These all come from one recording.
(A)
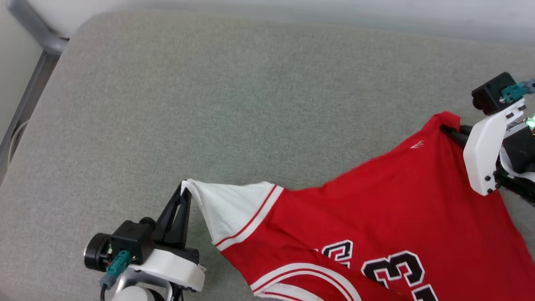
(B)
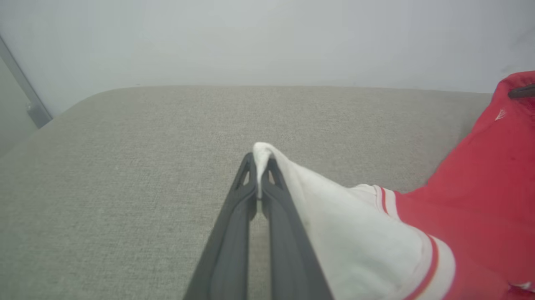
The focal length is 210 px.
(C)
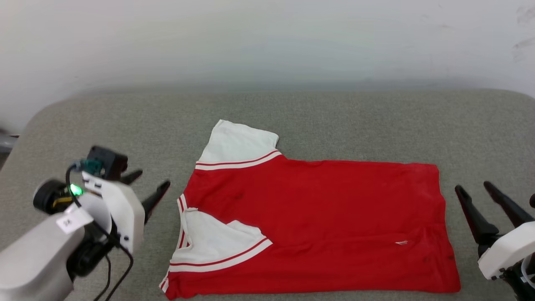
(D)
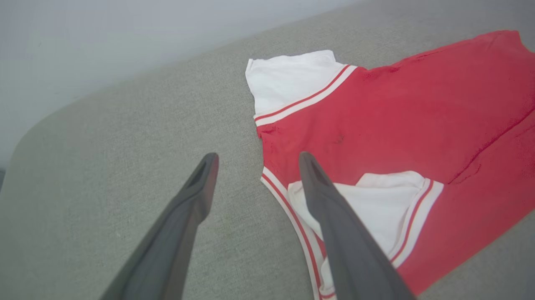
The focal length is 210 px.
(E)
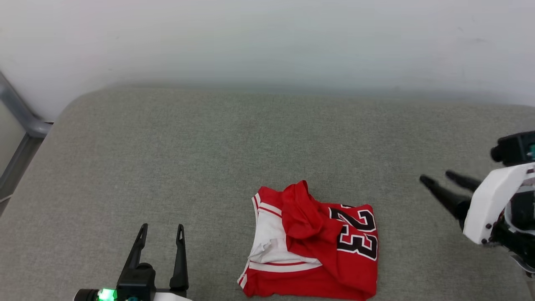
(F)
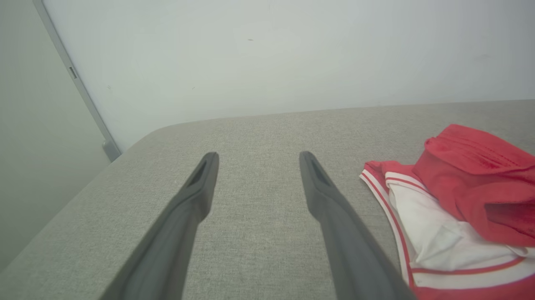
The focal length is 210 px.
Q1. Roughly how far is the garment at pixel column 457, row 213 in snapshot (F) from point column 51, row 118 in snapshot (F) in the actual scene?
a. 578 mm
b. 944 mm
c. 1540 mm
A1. b

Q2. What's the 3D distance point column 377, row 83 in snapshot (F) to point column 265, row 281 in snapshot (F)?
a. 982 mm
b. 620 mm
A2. b

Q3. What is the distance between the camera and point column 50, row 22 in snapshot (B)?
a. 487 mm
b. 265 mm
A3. a

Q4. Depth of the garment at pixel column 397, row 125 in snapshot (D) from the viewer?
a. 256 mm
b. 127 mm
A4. a

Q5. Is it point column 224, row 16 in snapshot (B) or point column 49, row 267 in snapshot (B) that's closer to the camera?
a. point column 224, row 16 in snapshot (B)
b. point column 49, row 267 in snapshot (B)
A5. b

